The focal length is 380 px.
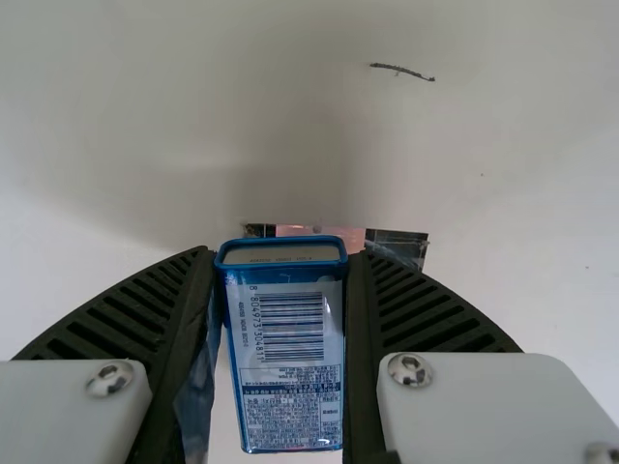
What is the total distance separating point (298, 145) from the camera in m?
0.127

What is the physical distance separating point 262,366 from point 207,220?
0.054 m

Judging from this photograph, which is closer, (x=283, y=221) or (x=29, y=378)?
(x=29, y=378)

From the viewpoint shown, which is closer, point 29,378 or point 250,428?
point 29,378

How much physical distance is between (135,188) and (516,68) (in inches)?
5.26

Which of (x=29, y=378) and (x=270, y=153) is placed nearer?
(x=29, y=378)

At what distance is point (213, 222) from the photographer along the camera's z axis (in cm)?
13.6

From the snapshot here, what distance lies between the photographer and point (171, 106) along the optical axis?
0.121m

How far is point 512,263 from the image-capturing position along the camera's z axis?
149 mm

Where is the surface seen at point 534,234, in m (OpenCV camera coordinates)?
(0.087, 0.003, 0.145)

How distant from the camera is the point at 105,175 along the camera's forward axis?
0.127 metres

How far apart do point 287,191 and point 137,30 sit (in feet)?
0.221

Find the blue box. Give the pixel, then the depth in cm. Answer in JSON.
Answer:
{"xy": [290, 372], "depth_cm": 12.1}

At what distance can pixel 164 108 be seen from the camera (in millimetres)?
121

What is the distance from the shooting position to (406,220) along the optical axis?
140 millimetres

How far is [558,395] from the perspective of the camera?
0.062 metres

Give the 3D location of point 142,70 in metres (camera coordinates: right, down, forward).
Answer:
(-0.052, -0.048, 0.116)
